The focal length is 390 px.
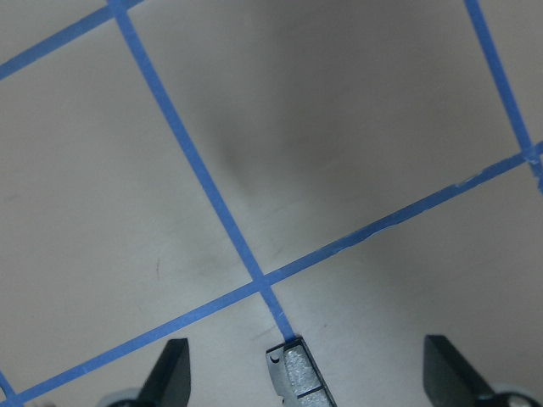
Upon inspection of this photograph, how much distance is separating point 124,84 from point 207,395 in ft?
0.879

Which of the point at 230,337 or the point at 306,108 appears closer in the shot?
the point at 306,108

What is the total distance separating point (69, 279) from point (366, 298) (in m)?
0.247

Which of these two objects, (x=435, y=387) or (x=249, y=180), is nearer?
(x=435, y=387)

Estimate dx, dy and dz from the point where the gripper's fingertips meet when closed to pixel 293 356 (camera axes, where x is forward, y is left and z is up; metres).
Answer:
(0.166, -0.004, -0.068)

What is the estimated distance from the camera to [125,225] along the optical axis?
0.318 meters

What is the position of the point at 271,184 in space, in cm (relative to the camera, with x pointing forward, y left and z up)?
(31.5, 0.2, 1.7)

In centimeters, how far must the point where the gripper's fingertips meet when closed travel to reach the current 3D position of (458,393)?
6.1

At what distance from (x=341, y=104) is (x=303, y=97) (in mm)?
30

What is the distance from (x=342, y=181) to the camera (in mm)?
315

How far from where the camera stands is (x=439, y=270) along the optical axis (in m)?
0.329

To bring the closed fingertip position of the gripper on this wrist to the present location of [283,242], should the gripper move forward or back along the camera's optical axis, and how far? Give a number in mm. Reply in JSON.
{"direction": "forward", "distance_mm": 162}

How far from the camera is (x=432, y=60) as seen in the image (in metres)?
0.302

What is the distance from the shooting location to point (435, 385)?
0.442 ft

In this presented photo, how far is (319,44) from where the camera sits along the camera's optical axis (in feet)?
0.979

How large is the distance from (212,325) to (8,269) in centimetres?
17.3

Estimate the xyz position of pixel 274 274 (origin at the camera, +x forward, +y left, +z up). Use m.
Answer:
(0.326, -0.001, -0.057)

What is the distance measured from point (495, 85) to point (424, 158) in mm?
77

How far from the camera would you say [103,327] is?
33.1 centimetres

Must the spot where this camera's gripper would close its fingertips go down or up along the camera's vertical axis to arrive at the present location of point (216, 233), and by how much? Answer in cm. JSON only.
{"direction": "up", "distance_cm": 3.4}

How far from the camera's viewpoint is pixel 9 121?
303 millimetres

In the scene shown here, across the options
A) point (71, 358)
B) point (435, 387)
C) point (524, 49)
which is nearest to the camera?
point (435, 387)

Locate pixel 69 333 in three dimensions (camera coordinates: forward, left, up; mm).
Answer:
(331, 172, -109)

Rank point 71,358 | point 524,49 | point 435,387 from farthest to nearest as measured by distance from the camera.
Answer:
point 71,358 > point 524,49 > point 435,387

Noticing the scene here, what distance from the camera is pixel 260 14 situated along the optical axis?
0.294m

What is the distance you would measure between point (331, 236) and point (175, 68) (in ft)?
0.591
